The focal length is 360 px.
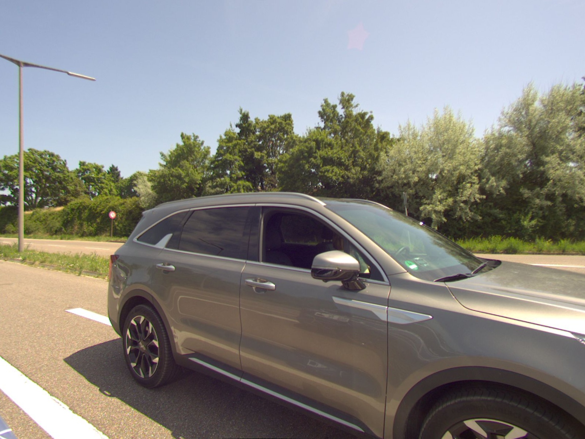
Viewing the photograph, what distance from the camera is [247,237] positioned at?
13.5 feet

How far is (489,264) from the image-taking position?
2469 millimetres

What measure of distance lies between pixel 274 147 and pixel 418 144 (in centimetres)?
1202

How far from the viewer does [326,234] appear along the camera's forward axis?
3.48 meters

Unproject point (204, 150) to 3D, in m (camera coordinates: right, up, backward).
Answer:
(-7.36, 5.63, -30.10)

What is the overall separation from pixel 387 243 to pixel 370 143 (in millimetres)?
23107

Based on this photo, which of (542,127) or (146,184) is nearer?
(542,127)

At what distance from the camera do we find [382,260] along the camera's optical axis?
3.56 meters

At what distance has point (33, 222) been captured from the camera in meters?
48.4

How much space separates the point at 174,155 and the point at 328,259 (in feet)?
90.4

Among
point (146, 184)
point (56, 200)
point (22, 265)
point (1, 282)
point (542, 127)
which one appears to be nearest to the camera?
point (1, 282)

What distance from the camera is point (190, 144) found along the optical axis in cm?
2859

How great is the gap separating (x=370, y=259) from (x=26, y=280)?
1026 cm

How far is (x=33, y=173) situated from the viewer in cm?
5276

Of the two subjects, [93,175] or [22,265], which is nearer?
[22,265]

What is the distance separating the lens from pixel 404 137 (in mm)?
23988

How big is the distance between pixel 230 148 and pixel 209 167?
322cm

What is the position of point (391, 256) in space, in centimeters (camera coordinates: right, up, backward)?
(94, -35, -360)

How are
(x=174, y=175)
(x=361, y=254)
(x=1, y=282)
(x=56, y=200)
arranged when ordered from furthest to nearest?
(x=56, y=200), (x=174, y=175), (x=1, y=282), (x=361, y=254)

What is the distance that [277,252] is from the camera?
4286 mm

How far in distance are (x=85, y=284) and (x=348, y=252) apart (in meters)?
8.01

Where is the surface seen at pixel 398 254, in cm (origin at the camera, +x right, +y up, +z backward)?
(100, -33, -356)

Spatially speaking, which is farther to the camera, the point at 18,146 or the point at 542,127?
the point at 542,127
